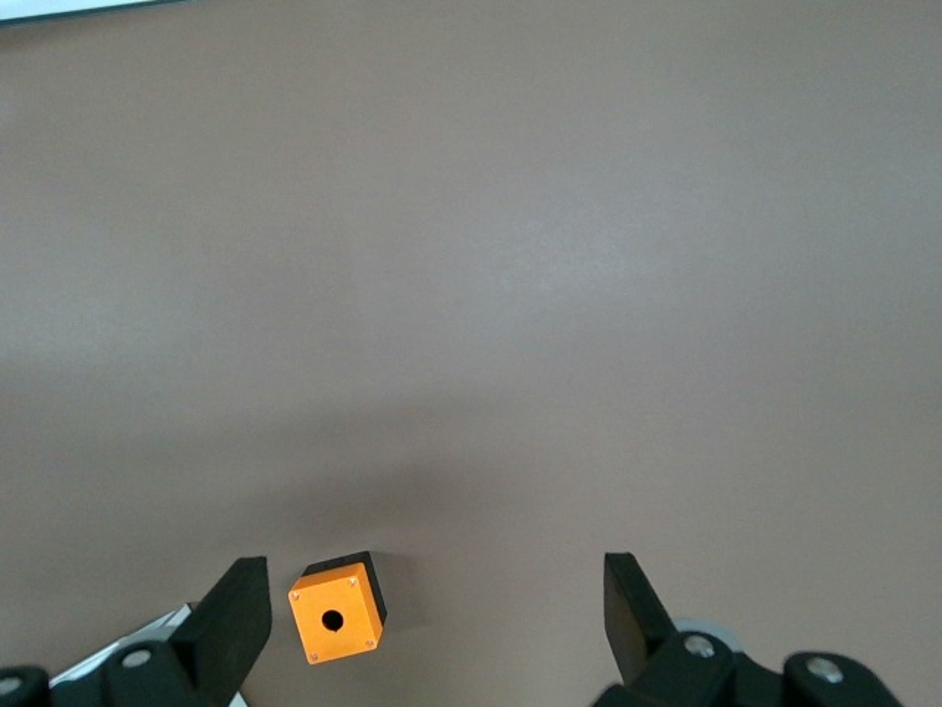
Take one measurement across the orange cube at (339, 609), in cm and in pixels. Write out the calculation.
Real span ~ 8.7 cm
Edges: (295, 620), (381, 599)
Apparent span = sqrt((381 - 295)**2 + (620 - 599)**2) = 89 px
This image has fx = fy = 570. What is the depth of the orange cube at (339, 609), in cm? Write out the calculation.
Depth = focal length * real span / apparent span = 570 * 8.7 / 89 = 55.7 cm
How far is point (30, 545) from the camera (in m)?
0.63
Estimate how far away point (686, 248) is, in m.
0.59
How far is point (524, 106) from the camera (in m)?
0.58
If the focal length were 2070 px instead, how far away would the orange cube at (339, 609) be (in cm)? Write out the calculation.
Depth = focal length * real span / apparent span = 2070 * 8.7 / 89 = 202.3 cm
